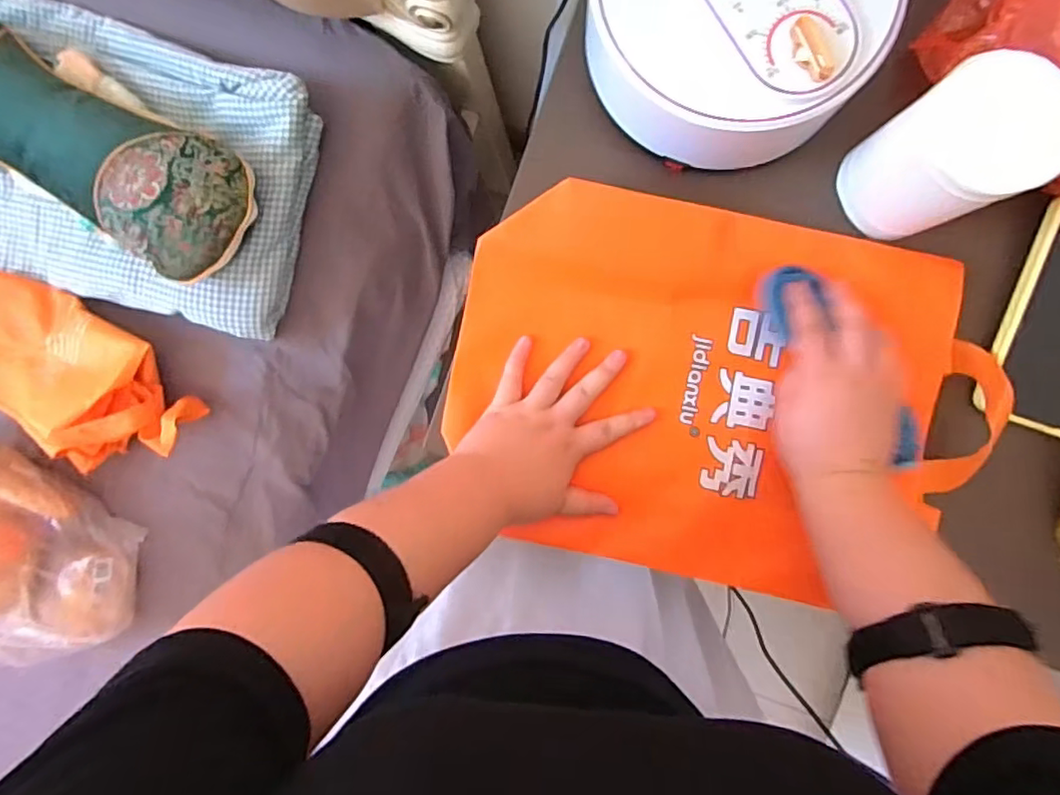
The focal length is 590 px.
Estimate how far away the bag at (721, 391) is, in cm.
44.8
